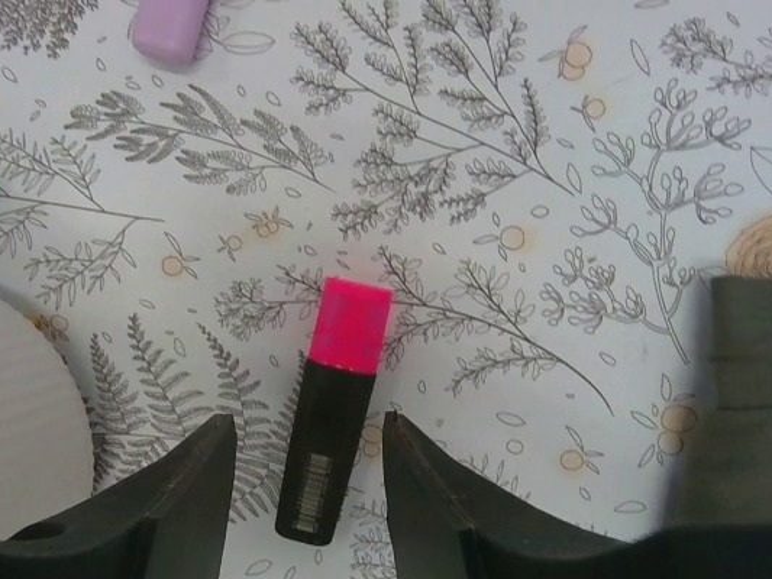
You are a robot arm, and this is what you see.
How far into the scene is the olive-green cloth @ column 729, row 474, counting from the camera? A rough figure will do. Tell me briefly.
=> 19 cm.
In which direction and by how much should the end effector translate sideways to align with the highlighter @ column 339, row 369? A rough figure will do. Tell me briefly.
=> Maybe 1 cm to the right.
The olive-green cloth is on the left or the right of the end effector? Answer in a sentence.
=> I'm going with right.
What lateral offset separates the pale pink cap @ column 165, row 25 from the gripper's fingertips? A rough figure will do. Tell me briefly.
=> Something like 5 cm to the left.
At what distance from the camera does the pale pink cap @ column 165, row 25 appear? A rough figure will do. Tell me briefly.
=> 21 cm or so.
